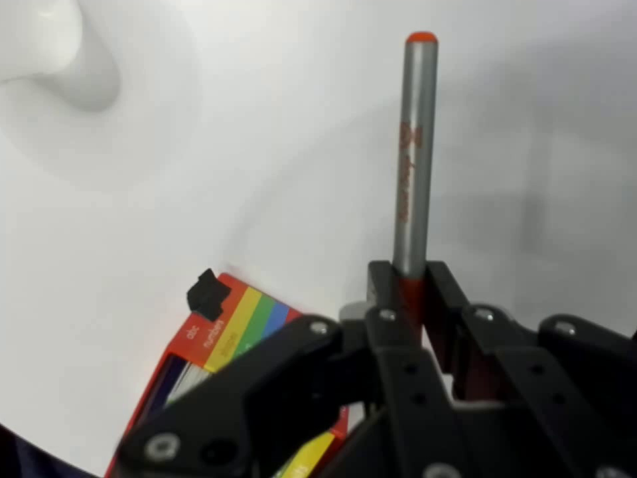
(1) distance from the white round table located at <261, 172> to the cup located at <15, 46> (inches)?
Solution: The real-world distance between the white round table located at <261, 172> and the cup located at <15, 46> is approximately 6 in.
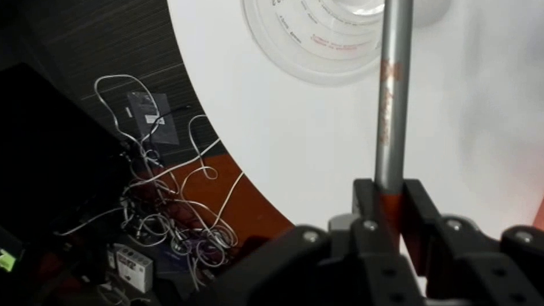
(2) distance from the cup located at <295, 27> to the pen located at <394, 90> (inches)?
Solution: The real-world distance between the cup located at <295, 27> and the pen located at <394, 90> is approximately 6 in.
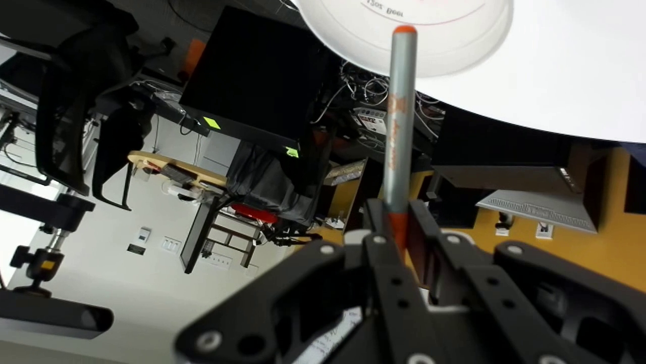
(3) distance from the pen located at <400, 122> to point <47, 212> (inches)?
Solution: The real-world distance between the pen located at <400, 122> and point <47, 212> is approximately 18 in.
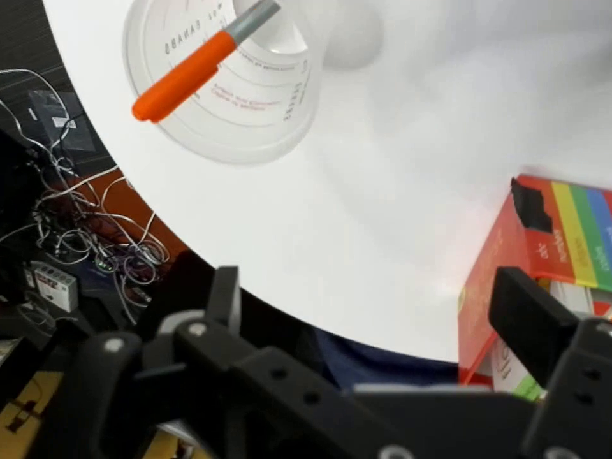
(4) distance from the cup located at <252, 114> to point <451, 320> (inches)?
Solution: The real-world distance between the cup located at <252, 114> and point <451, 320> is approximately 11 in.
